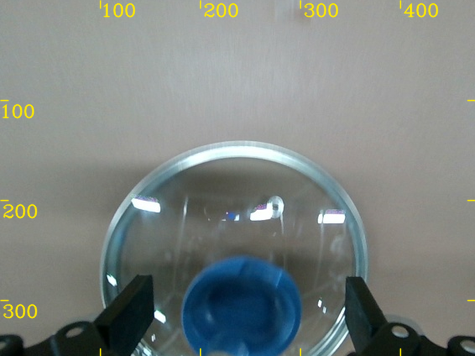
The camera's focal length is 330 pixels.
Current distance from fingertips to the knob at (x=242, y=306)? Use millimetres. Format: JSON {"value_mm": 23}
